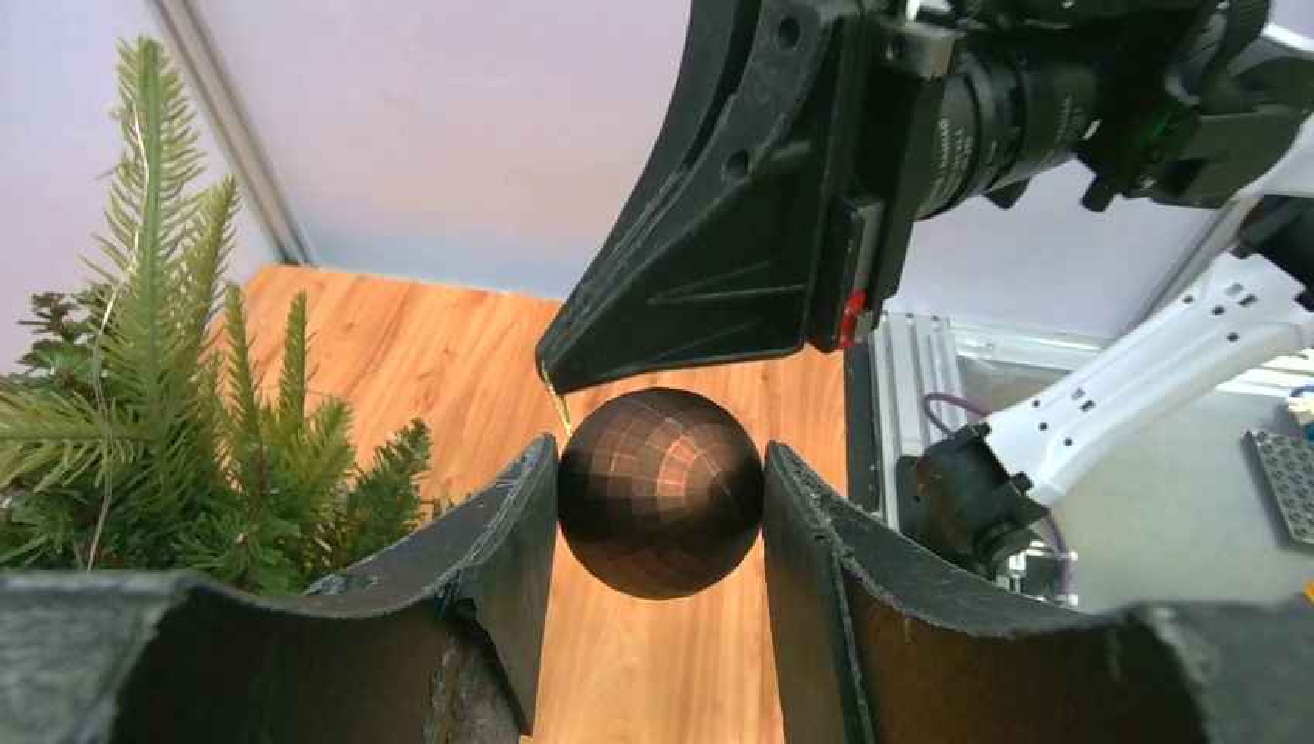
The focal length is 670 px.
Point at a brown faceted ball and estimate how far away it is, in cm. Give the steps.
Location: (659, 487)
Opposite edges: (660, 388), (660, 599)
Span in pixels = 599 - 388 = 211 px
True span ≈ 4.5 cm
Distance from the camera = focal length · true span / span in pixels = 670 · 4.5 / 211 = 14.3 cm
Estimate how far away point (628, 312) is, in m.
0.188
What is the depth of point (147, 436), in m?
0.183
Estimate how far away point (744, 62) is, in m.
0.176
